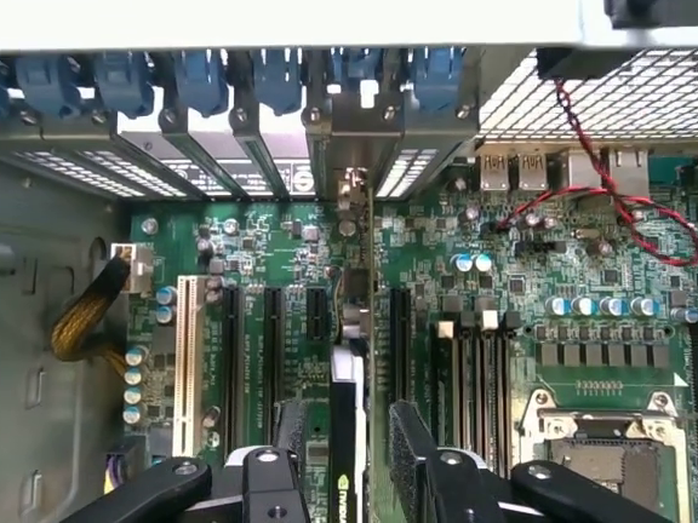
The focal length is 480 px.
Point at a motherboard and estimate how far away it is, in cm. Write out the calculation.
Pixel: (536, 338)
Endpoints: (129, 354), (691, 354)
Span in the image = 691 - 129 = 562 px
True span ~ 27.1 cm
Depth = focal length * true span / span in the image = 480 * 27.1 / 562 = 23.1 cm
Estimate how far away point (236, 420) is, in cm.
23.2
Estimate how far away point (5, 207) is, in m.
0.161
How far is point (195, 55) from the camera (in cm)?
11.8
